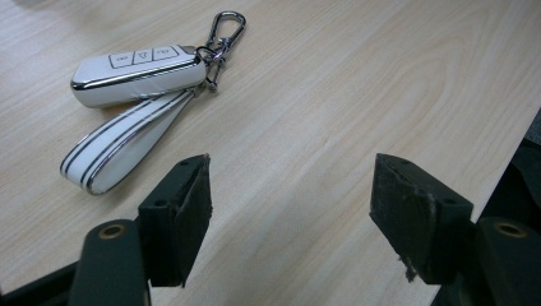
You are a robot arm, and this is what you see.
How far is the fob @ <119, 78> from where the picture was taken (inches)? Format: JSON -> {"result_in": 5}
